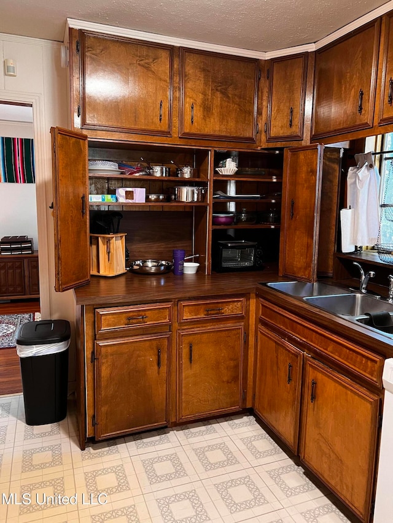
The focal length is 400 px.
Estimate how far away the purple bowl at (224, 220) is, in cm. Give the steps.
Edges: (212, 219), (234, 220)
True size ≈ 15.5 cm
Size in pixels = sqrt((234 - 212)^2 + (220 - 219)^2) = 22 px
Distance from the camera = focal length * true size / size in pixels = 400 * 15.5 / 22 = 281.8 cm
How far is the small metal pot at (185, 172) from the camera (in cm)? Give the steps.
Edges: (176, 172), (198, 172)
True size ≈ 14.9 cm
Size in pixels = 198 - 176 = 22 px
Distance from the camera = focal length * true size / size in pixels = 400 * 14.9 / 22 = 270.9 cm
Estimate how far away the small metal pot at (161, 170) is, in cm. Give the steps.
Edges: (149, 171), (170, 171)
True size ≈ 13.5 cm
Size in pixels = 170 - 149 = 21 px
Distance from the camera = focal length * true size / size in pixels = 400 * 13.5 / 21 = 257.1 cm
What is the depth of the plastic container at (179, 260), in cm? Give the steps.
Edges: (178, 249), (178, 275)
True size ≈ 17.9 cm
Size in pixels = 275 - 249 = 26 px
Distance from the camera = focal length * true size / size in pixels = 400 * 17.9 / 26 = 275.4 cm
